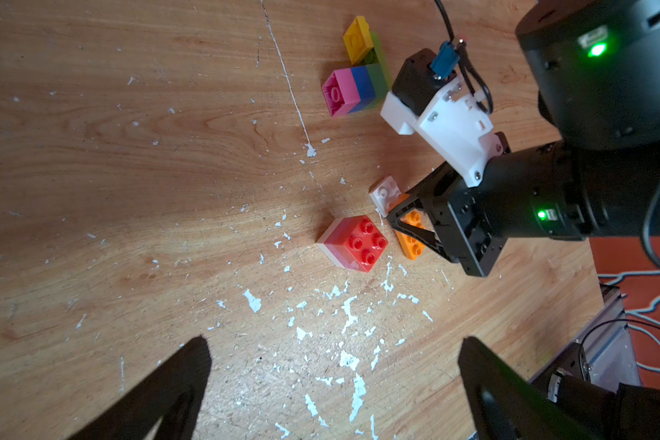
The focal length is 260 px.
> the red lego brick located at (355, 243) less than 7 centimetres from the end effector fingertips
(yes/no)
No.
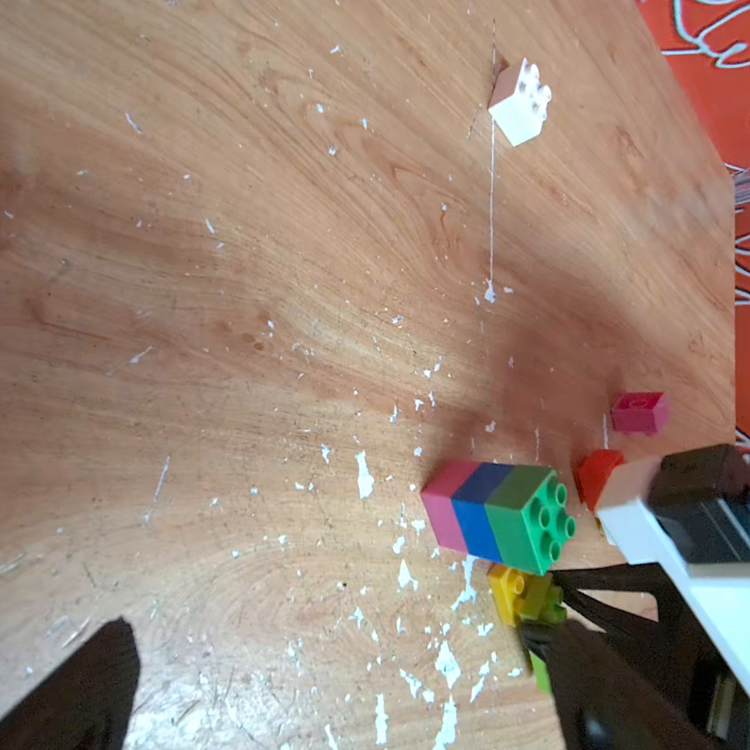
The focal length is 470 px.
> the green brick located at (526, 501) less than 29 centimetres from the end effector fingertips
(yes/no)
Yes.
